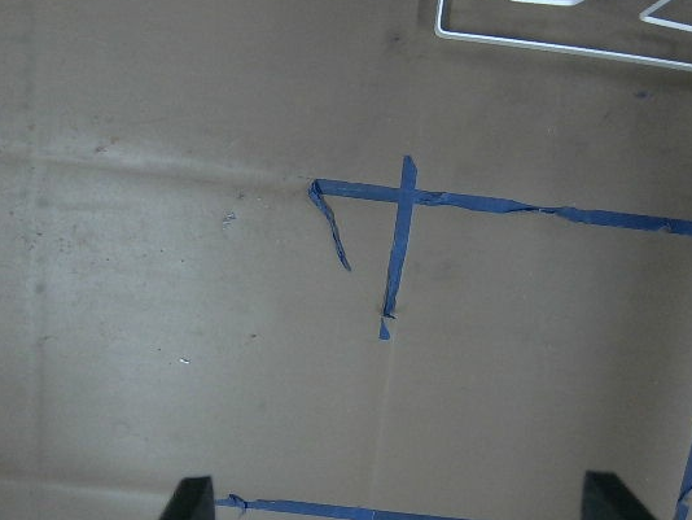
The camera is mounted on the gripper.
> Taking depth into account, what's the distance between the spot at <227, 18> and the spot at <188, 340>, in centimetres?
The distance from the spot at <227, 18> to the spot at <188, 340> is 21.9 cm.
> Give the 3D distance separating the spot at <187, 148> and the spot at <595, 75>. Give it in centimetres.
The Euclidean distance from the spot at <187, 148> to the spot at <595, 75> measures 27.3 cm.
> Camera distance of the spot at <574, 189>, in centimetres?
The camera is separated from the spot at <574, 189> by 40.8 cm.
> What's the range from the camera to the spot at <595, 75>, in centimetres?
The distance between the camera and the spot at <595, 75> comes out to 39.5 cm.
